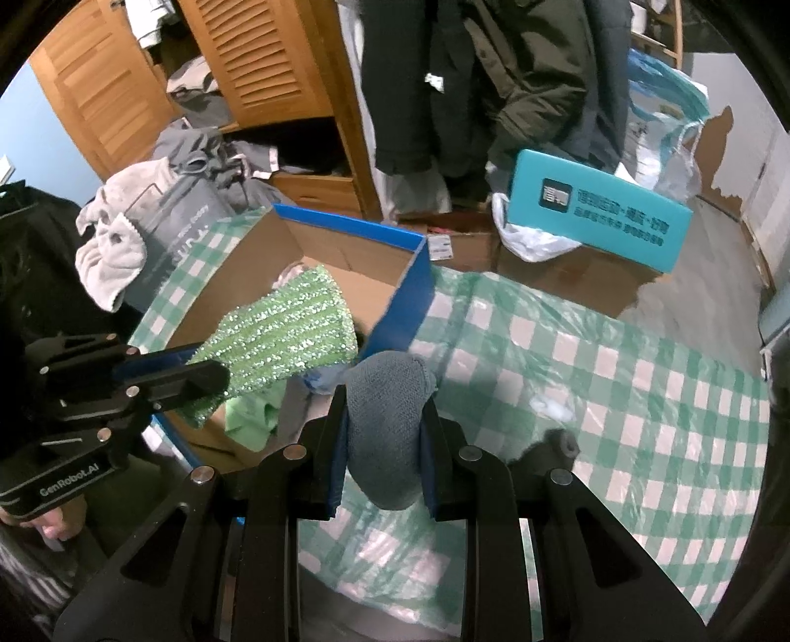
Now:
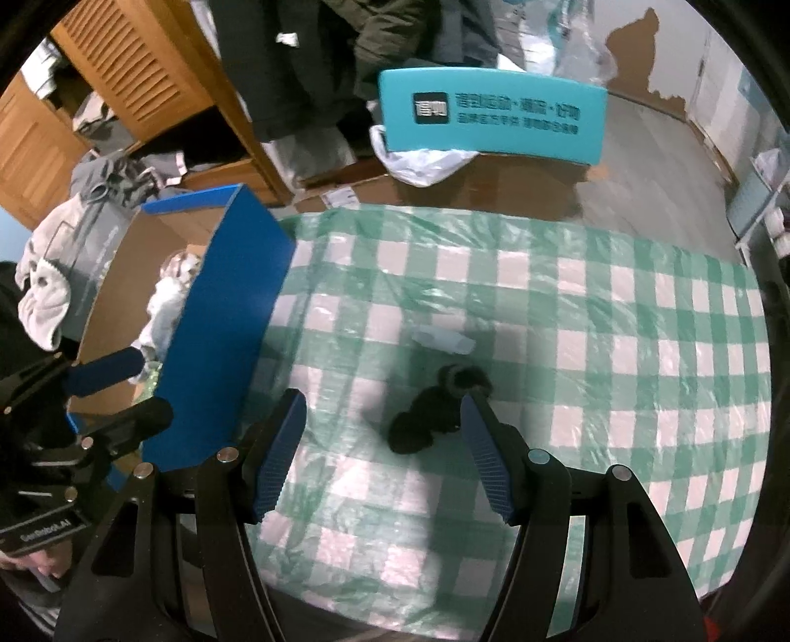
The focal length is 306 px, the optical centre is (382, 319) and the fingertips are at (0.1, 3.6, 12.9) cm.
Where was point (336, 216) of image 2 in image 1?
[478, 282]
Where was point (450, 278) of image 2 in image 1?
[562, 360]
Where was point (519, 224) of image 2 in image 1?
[616, 326]
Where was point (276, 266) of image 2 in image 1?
[417, 312]
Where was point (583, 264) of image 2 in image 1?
[652, 367]
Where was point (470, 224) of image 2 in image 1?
[583, 319]
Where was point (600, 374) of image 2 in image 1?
[647, 451]
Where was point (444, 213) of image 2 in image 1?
[565, 304]
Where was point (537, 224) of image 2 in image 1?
[628, 329]
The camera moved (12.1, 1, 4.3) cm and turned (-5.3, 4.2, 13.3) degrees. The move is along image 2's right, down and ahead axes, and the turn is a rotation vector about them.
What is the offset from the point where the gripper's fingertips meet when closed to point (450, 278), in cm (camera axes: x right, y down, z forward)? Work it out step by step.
Match in image 1: (562, 360)
Lens distortion: too large to triangulate
Depth ≈ 27.4 cm
Right of the camera = (x - centre x) * depth / focal length = (450 - 382) * 27.4 / 306 = 6.1 cm
Down from the camera = (y - centre y) * depth / focal length = (278 - 319) * 27.4 / 306 = -3.7 cm
Offset = (right, down, depth) - fingertips = (6.1, -3.7, 27.4) - (0.1, 3.6, 12.9) = (6.0, -7.3, 14.5) cm
Is that point where the fingertips would close? no
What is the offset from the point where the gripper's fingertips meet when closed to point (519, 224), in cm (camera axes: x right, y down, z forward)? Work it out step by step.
Match in image 1: (616, 326)
Lens distortion: too large to triangulate
Depth ≈ 26.1 cm
Right of the camera ≈ 13.1 cm
Down from the camera ≈ -9.1 cm
Offset = (right, down, depth) - fingertips = (13.1, -9.1, 26.1) - (0.1, 3.6, 12.9) = (13.0, -12.7, 13.2) cm
Is that point where the fingertips would close? no
